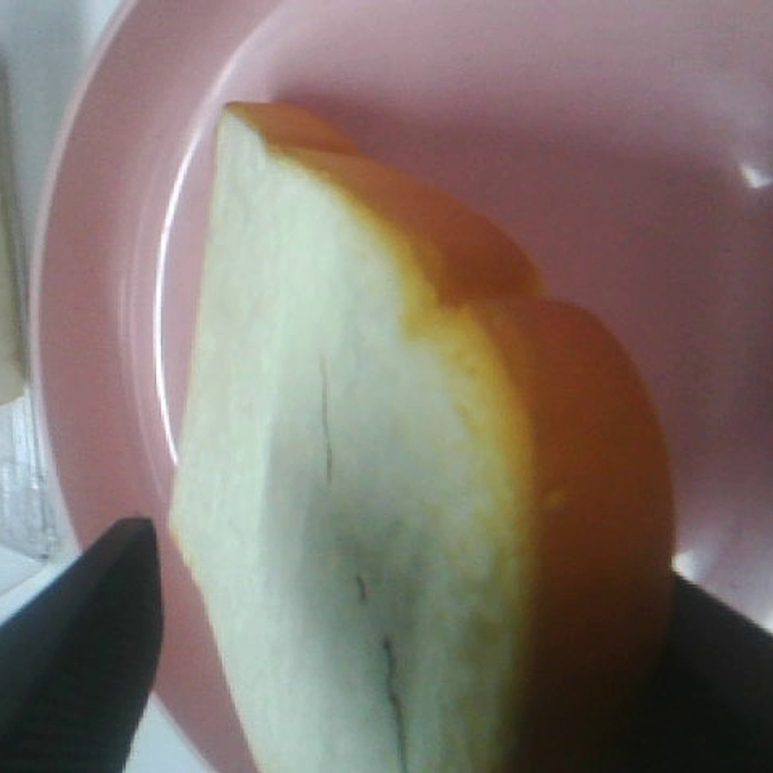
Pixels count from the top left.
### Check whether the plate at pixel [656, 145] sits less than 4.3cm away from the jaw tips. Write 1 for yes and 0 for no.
0

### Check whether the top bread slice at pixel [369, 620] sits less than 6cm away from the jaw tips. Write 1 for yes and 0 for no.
1

